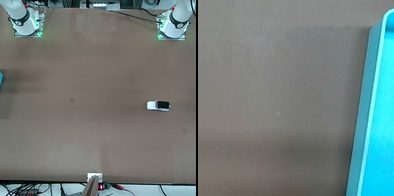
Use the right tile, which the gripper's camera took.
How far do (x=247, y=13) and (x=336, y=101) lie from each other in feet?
0.599

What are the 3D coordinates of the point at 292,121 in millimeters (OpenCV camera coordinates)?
(-6, 35, 560)

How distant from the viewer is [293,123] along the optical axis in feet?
1.840

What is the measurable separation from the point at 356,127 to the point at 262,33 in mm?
192

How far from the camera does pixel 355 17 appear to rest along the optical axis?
55.3 cm

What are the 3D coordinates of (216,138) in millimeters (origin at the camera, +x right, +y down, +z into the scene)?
(-120, 60, 556)

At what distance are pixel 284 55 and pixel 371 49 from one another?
12.2 cm

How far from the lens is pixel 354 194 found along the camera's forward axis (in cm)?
48.6

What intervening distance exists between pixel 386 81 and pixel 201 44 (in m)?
0.275

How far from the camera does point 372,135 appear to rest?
57.0 centimetres

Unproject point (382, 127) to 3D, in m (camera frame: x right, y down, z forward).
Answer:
(0.128, 0.044, 0.569)

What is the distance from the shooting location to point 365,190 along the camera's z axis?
22.72 inches

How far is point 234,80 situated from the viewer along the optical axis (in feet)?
1.807

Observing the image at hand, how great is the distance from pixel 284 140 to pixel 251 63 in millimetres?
124

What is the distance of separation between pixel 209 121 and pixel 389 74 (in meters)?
0.274

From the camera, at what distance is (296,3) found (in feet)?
1.795

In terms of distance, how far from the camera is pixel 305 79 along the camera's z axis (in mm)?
557

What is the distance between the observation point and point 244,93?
553mm
